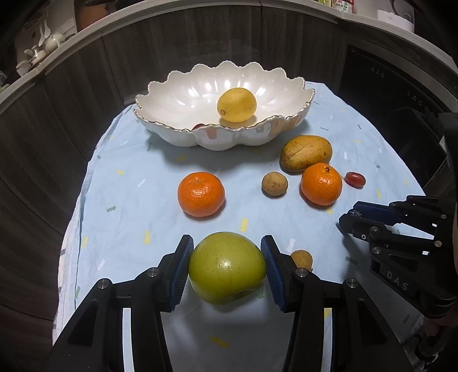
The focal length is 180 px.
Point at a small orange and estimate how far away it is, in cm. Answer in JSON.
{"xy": [201, 190], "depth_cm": 15.6}
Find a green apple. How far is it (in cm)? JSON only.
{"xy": [226, 265], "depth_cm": 8.7}
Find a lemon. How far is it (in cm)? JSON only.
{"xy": [236, 106], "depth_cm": 22.3}
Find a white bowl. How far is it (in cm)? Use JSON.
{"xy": [182, 102], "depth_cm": 30.3}
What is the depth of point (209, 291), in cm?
8.3
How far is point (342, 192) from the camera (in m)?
0.18
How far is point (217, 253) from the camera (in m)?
0.09
